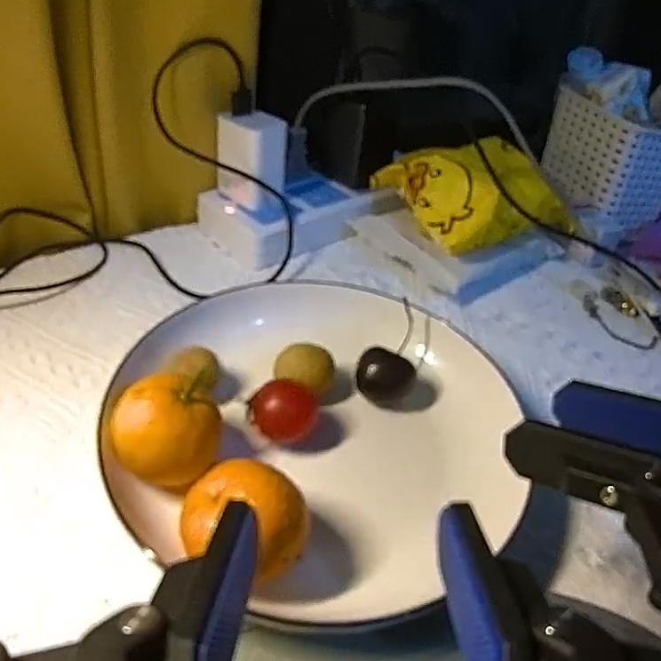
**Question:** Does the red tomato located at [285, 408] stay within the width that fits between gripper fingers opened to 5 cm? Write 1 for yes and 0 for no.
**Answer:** 1

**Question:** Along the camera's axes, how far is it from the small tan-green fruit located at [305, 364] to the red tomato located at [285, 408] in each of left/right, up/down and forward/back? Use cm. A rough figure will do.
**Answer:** 1 left / 2 down / 2 back

